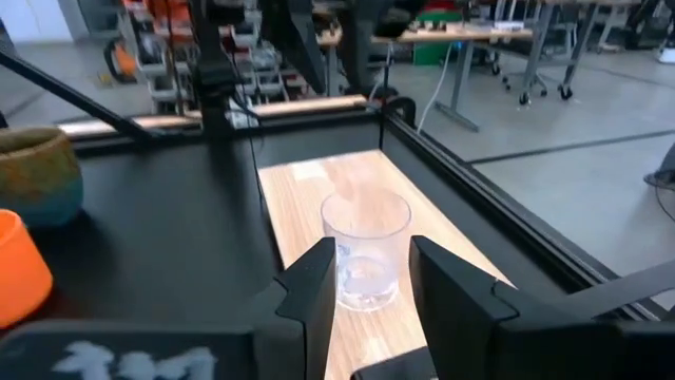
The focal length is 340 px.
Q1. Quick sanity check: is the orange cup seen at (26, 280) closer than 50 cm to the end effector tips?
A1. yep

